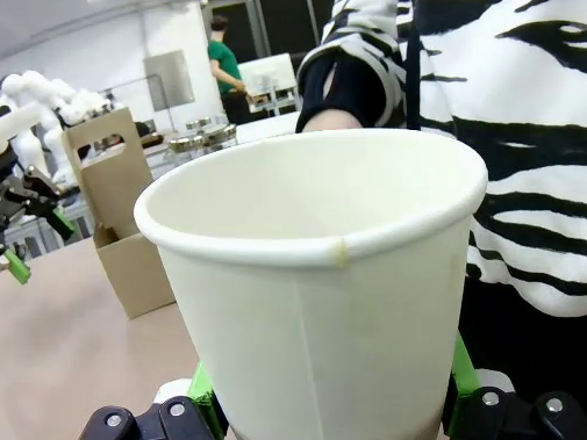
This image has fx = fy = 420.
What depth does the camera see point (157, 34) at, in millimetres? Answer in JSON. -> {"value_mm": 5426}
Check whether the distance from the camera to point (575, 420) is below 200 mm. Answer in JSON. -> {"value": true}
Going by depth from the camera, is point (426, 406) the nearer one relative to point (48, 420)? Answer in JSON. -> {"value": true}
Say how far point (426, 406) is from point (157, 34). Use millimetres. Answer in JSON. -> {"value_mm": 6291}
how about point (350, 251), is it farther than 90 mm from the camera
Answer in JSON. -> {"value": false}
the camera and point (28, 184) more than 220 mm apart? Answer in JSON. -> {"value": true}
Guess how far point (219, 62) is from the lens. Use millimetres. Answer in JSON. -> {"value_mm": 3917}
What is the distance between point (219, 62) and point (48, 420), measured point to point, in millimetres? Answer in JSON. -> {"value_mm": 4036}
